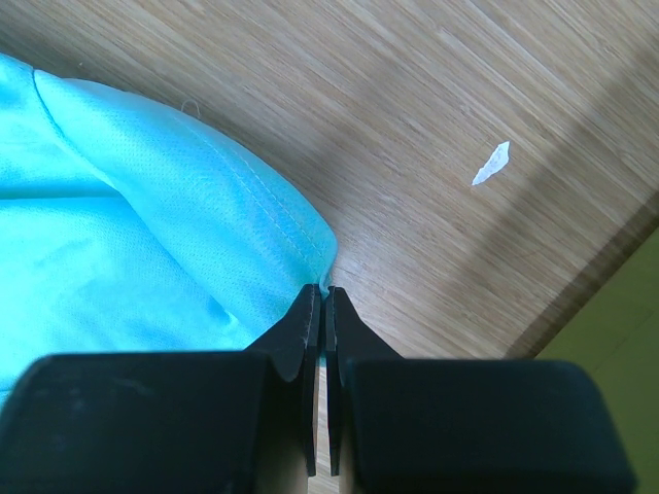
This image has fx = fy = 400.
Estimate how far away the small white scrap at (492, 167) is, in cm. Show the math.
Physical size ≈ 2.6 cm
Edge pixels: (479, 184), (509, 146)
Size in pixels = √((509 − 479)² + (184 − 146)²) = 48 px
Depth = focal length × physical size / size in pixels = 400 × 2.6 / 48 = 21.7 cm
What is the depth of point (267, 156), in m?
0.213
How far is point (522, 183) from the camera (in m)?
0.226
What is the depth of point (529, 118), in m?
0.218
